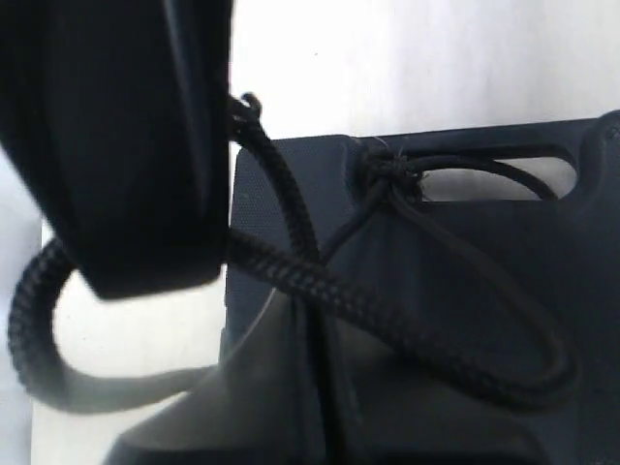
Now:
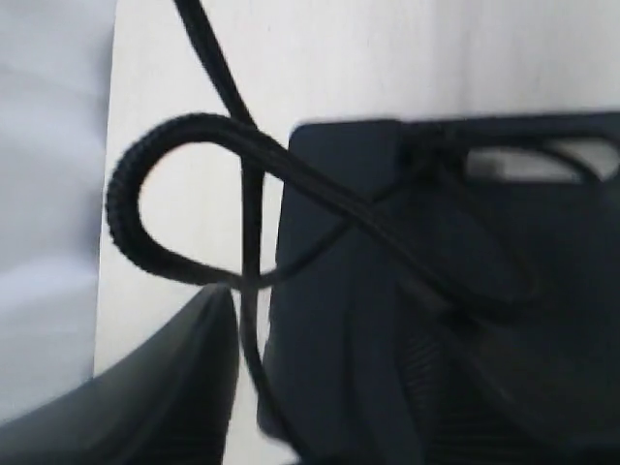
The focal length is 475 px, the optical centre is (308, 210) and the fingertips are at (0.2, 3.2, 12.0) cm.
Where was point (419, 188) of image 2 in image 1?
[377, 214]
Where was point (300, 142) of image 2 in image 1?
[246, 166]
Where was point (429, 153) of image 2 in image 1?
[384, 175]
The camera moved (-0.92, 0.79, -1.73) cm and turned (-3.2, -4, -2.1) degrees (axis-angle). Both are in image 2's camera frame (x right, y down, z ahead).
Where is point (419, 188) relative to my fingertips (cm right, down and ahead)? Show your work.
Match in image 1: (377, 214)
Lens distortion: small
Without the rotation = (377, 214) rotated by (3.2, 4, 2.1) degrees = (412, 191)
Shift in x = 412 - 419 = -7 px, too small to triangulate
Depth ≈ 24.8 cm
Right of the camera = (x - centre x) × depth / focal length = (419 - 308) × 24.8 / 475 = 5.8 cm
Down from the camera = (y - centre y) × depth / focal length = (188 - 210) × 24.8 / 475 = -1.1 cm
Offset = (right, down, depth) - fingertips = (5.8, -1.1, 24.8) - (0.2, 3.2, 12.0) = (5.6, -4.3, 12.8) cm
Between the fingers? no
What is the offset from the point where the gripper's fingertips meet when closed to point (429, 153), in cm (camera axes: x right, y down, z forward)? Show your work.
Match in image 1: (384, 175)
Lens distortion: small
Without the rotation = (384, 175) rotated by (3.2, 4, 2.1) degrees = (421, 151)
Shift in x = 421 - 429 = -8 px, too small to triangulate
Depth ≈ 24.7 cm
Right of the camera = (x - centre x) × depth / focal length = (429 - 308) × 24.7 / 475 = 6.3 cm
Down from the camera = (y - centre y) × depth / focal length = (153 - 210) × 24.7 / 475 = -3.0 cm
Offset = (right, down, depth) - fingertips = (6.3, -3.0, 24.7) - (0.2, 3.2, 12.0) = (6.1, -6.2, 12.7) cm
Between the fingers? no
